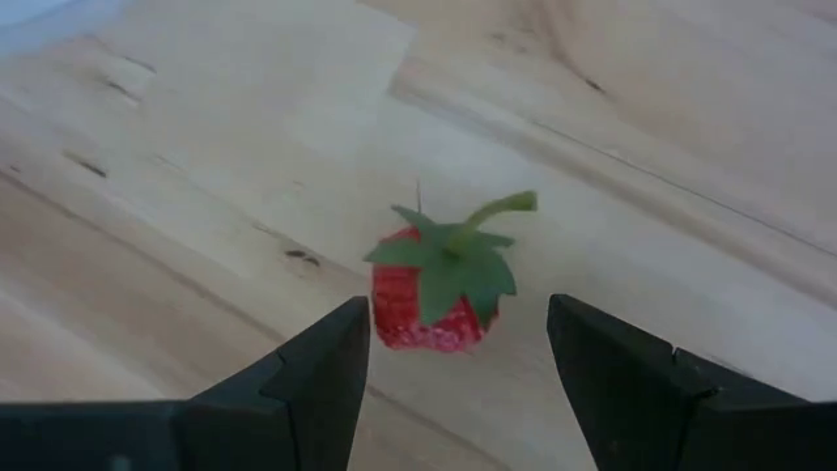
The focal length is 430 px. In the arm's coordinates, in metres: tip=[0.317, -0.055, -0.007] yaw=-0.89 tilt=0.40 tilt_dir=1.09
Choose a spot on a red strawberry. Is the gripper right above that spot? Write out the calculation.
Red strawberry: pixel (438, 281)
Spot straight below the gripper: (462, 311)
Offset right in the image ≈ -0.004 m
Offset up in the image ≈ 0.010 m
Image right, in the arm's axes = (cos(yaw), sin(yaw)) = (cos(-0.89), sin(-0.89)) = (0.629, -0.777)
Image up, in the arm's axes = (-sin(yaw), cos(yaw)) = (0.777, 0.629)
Move = offset right · image right + offset up · image up = -0.004 · (0.629, -0.777) + 0.010 · (0.777, 0.629) = (0.005, 0.009) m
Goal = tip + move = (0.317, -0.055) + (0.005, 0.009) = (0.322, -0.046) m
Distance to move = √(0.005² + 0.009²) = 0.010 m
Lined up (within 0.02 m)? 0.010 < 0.02, so yes
